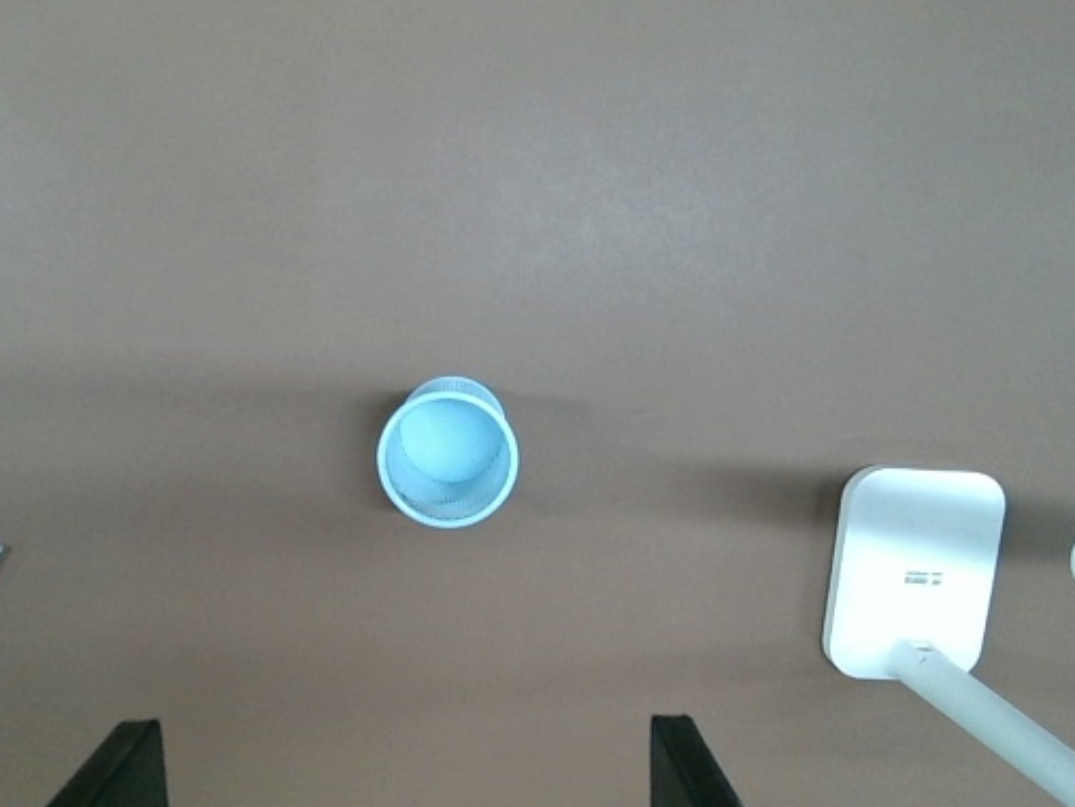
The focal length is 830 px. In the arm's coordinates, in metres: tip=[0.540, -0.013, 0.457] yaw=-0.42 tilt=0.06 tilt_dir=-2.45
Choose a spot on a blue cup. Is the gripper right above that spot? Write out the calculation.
Blue cup: at (445, 448)
Spot straight below the gripper: (457, 412)
Gap right in the picture ≈ -0.009 m
Gap up in the picture ≈ -0.027 m
Picture right, in the arm's axes = (cos(yaw), sin(yaw)) = (cos(-0.42), sin(-0.42)) = (0.913, -0.408)
Picture up, in the arm's axes = (-sin(yaw), cos(yaw)) = (0.408, 0.913)
Move = gap right × picture right + gap up × picture up = -0.009 × (0.913, -0.408) + (-0.027) × (0.408, 0.913) = (-0.019, -0.021) m
New position = tip + move = (0.540, -0.013) + (-0.019, -0.021) = (0.521, -0.034) m
Length of the move = √((-0.019)² + (-0.021)²) = 0.028 m
Lined up (within 0.02 m)? 0.028 ≥ 0.02, so no
